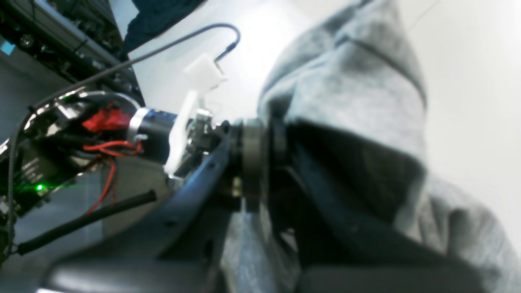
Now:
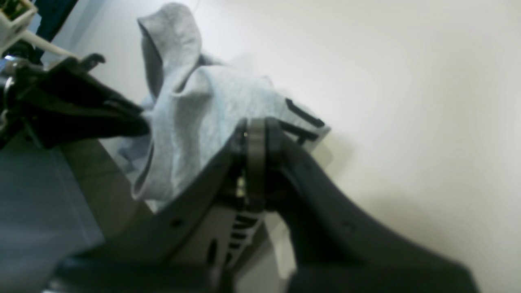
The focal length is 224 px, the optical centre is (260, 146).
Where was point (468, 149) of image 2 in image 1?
out of view
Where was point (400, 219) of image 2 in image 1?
out of view
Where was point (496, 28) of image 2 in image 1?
out of view
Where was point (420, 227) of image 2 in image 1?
out of view
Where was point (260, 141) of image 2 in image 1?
moved
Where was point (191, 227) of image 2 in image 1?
on the gripper
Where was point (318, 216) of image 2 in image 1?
on the gripper
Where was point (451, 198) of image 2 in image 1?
out of view
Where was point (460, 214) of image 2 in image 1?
out of view
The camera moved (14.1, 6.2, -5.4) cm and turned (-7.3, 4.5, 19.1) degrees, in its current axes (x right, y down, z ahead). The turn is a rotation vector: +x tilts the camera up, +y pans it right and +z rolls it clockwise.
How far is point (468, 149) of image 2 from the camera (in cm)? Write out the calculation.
Match in image 1: out of view, so can't triangulate
Estimated depth ≈ 14.8 cm
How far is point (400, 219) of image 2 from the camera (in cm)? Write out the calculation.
Match in image 1: out of view, so can't triangulate
Estimated depth ≈ 15.6 cm
